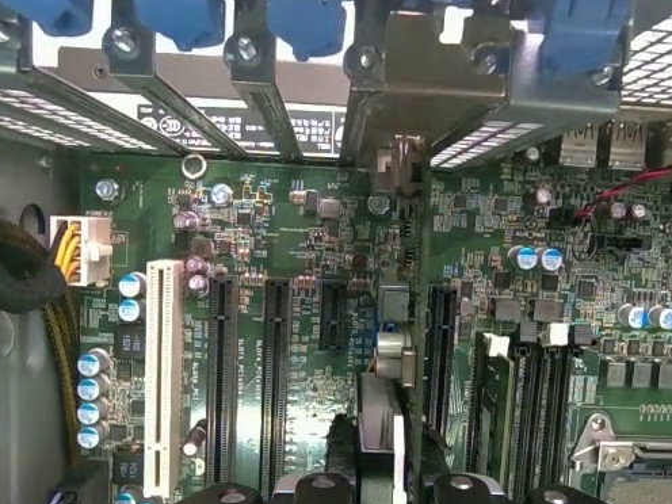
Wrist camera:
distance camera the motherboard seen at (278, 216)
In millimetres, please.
about 200 millimetres
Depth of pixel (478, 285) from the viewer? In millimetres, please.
about 202 millimetres
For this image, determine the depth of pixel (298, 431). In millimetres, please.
about 203 millimetres
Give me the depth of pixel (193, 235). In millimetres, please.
about 200 millimetres
